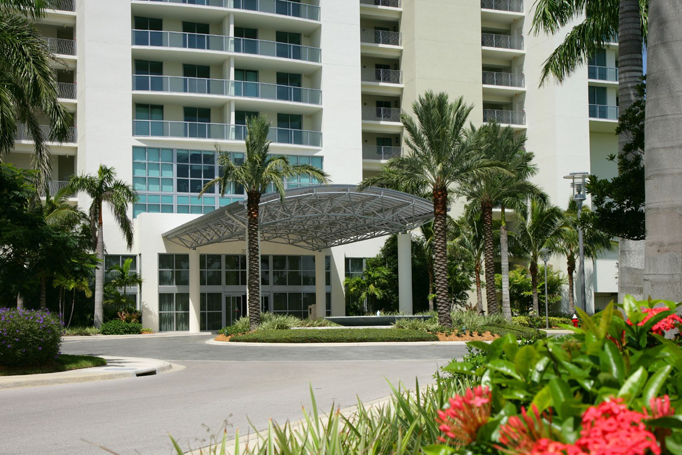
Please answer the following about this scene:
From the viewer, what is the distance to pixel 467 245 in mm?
44562

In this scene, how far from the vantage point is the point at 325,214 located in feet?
114

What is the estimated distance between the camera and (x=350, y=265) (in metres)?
44.8

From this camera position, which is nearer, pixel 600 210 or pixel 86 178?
pixel 600 210

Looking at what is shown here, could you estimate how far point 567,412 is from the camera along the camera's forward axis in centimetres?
222

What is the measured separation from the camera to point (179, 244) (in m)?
40.0

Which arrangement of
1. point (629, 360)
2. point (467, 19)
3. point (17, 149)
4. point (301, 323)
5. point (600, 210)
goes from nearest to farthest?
point (629, 360), point (600, 210), point (301, 323), point (17, 149), point (467, 19)

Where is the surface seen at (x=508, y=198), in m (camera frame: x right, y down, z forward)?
(8.78, -1.50, 35.94)

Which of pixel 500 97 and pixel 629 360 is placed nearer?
pixel 629 360

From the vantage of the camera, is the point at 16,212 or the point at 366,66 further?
the point at 366,66

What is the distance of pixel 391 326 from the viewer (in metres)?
33.4

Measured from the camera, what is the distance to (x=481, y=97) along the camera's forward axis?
165 feet

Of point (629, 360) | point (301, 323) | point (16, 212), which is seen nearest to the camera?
point (629, 360)

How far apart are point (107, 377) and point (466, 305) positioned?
109 feet

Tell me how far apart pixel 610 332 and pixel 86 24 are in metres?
43.3

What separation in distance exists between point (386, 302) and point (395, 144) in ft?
42.6

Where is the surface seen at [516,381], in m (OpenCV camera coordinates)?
(0.68, 0.59, 2.64)

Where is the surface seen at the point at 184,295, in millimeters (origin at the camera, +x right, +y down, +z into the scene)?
(-9169, 3992, 40406)

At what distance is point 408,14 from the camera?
50.0m

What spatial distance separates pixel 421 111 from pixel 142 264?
1926 cm

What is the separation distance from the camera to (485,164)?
2909cm

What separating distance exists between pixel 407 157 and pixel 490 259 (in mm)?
7211

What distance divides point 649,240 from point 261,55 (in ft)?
134
